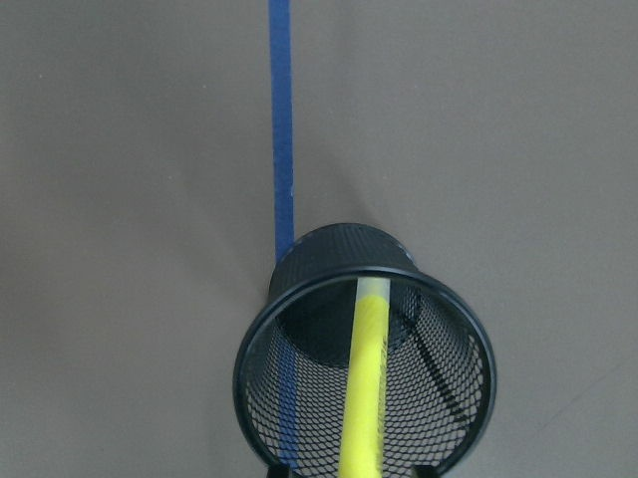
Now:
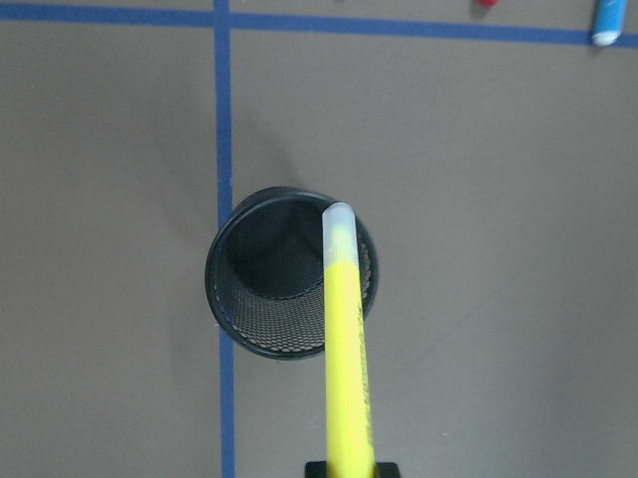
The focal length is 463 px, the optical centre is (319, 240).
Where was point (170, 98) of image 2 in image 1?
[212, 80]
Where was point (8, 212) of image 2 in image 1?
[17, 233]
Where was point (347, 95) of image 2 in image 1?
[454, 67]
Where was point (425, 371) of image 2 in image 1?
[549, 442]
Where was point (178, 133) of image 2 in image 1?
[223, 128]
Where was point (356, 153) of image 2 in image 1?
[465, 150]
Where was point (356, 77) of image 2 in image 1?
[468, 40]
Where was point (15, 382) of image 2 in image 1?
[35, 436]
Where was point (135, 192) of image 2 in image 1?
[169, 207]
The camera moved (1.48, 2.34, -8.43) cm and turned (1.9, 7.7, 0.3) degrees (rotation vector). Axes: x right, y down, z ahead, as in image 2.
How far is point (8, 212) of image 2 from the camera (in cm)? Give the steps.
Match in image 1: (17, 233)
Lens distortion: small
Without the rotation = (17, 233) rotated by (-1.9, -7.7, -0.3) degrees = (-81, 250)
Disparity in x = -81 - 8 = -89 px
Pixels from centre = -81 - 319 = -400 px
Depth = (focal length × move right - pixels from centre × move ahead) / disparity = (463 × 1.48 - (-400) × (-8.43)) / (-89) = (685.24 - 3372) / (-89) = -2686.76 / (-89) = 30.2 cm
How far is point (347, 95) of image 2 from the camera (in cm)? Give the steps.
Match in image 1: (454, 67)
Lens distortion: small
Without the rotation = (454, 67) rotated by (-1.9, -7.7, -0.3) degrees = (387, 88)
Disparity in x = 387 - 347 = 40 px
Pixels from centre = 387 - 319 = 68 px
Depth = (focal length × move right - pixels from centre × move ahead) / disparity = (463 × 1.48 - 68 × (-8.43)) / 40 = (685.24 - (-573.24)) / 40 = 1258.48 / 40 = 31.5 cm
